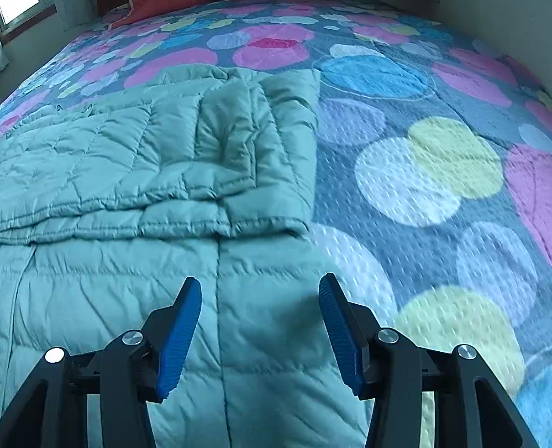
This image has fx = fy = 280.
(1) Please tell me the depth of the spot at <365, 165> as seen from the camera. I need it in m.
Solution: 0.210
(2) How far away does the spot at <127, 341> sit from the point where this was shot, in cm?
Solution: 7.0
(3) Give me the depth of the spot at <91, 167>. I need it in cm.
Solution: 18.5
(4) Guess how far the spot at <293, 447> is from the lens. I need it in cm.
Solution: 9.0
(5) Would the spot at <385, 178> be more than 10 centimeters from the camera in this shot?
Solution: Yep.
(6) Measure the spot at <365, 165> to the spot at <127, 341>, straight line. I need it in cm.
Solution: 19.8
